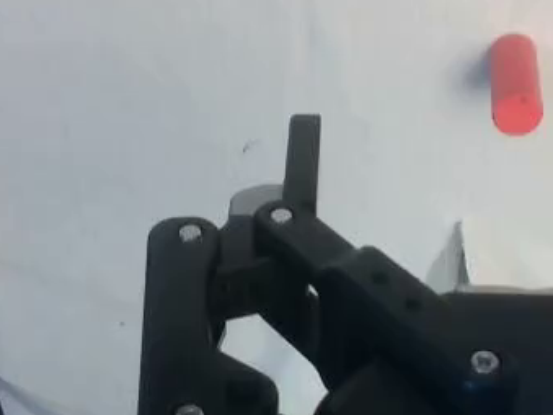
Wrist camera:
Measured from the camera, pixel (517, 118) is 21.4 inches away.
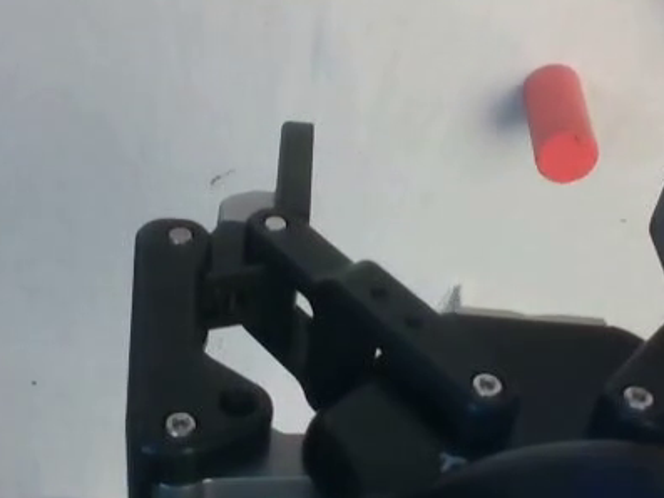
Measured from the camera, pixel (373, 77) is 20.2 inches away.
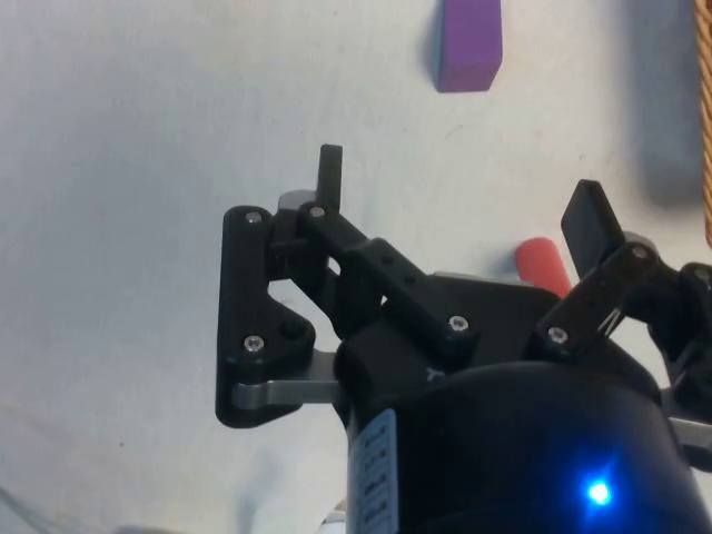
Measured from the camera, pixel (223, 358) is 5.5 inches away.
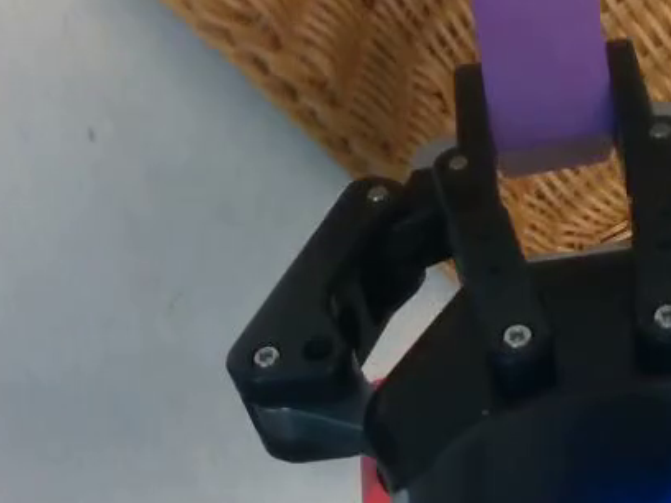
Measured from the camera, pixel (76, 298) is 16.5 inches away.
